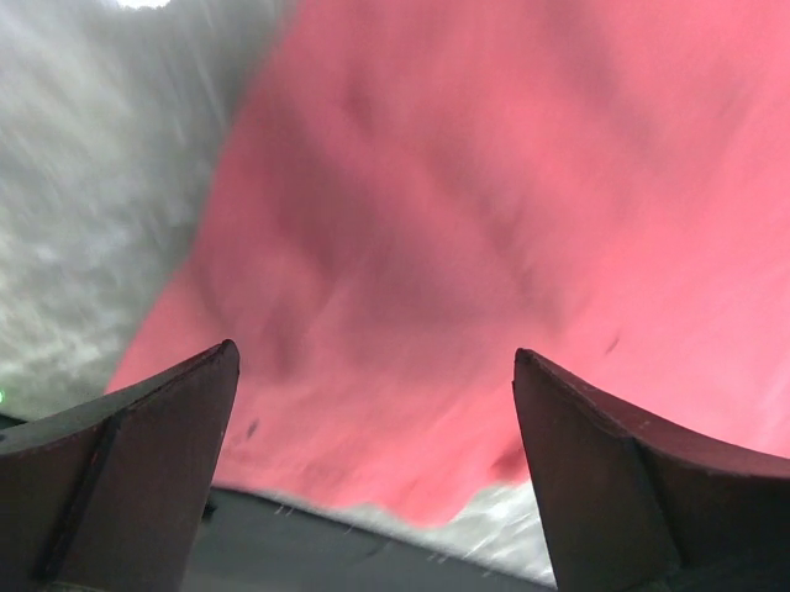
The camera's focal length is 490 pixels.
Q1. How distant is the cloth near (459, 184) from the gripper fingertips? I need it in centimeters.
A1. 5.8 centimeters

